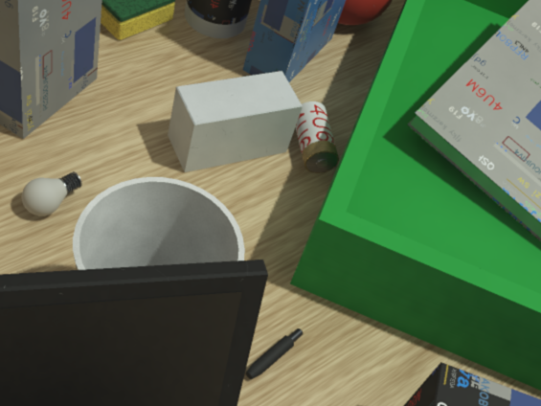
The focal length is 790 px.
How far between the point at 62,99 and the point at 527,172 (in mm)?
349

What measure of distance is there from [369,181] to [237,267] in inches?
12.52

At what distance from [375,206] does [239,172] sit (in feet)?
0.339

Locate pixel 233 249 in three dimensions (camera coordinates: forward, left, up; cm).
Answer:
(41.2, 1.9, -2.4)

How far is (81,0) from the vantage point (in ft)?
1.707

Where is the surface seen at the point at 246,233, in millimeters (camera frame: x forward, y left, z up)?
(546, 16, -21)

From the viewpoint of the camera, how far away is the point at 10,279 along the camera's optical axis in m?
0.270

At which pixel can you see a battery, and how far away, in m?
(316, 138), 0.580 m

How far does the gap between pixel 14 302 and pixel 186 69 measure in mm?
385

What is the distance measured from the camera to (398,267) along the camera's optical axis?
1.568 ft

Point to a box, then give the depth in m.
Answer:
(233,120), 0.539 m

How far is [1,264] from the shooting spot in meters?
0.492

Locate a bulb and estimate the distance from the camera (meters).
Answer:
[49,192], 0.504 meters

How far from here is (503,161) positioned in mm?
595

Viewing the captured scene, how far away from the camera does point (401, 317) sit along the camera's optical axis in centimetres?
51.4

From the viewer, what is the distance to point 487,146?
1.962 ft

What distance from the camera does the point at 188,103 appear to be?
1.757 feet
